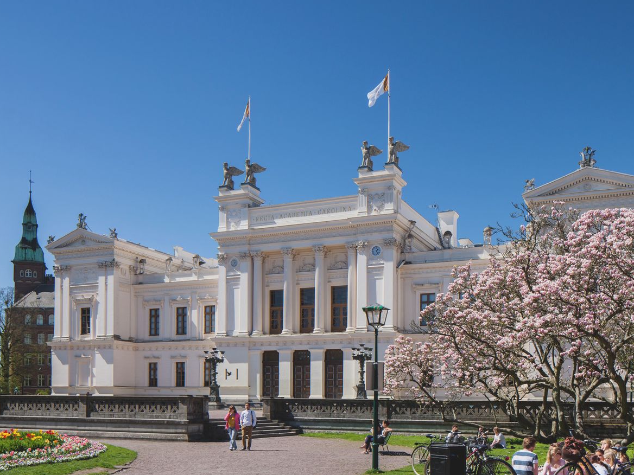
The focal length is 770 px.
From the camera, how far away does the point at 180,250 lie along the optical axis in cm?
6695

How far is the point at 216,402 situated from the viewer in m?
45.8

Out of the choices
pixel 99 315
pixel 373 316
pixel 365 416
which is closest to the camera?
pixel 373 316

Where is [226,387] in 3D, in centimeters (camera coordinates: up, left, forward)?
(-985, 592, 5082)

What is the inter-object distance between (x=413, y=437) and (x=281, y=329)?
68.7 feet

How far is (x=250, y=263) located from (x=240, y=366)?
6781mm

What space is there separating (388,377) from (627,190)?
17680 millimetres

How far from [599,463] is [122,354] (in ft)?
152

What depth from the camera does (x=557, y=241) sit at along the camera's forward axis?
25746 mm

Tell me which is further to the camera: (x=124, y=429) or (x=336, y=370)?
(x=336, y=370)

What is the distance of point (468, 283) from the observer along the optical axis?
2670cm

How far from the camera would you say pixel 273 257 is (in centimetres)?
5197

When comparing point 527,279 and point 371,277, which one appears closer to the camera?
point 527,279

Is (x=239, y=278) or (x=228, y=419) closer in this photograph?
(x=228, y=419)

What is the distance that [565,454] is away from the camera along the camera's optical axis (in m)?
14.7

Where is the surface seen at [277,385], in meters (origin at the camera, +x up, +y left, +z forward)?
(-9.59, 2.54, 50.10)

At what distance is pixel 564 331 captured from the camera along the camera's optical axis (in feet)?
67.2

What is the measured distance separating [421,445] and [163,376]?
39.4m

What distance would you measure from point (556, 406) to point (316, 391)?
26791 millimetres

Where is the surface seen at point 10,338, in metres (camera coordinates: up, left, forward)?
(-9.39, 28.39, 72.39)

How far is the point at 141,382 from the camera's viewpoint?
2265 inches

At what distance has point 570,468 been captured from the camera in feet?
47.5

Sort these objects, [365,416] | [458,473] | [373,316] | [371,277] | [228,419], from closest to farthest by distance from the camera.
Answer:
[458,473] → [373,316] → [228,419] → [365,416] → [371,277]
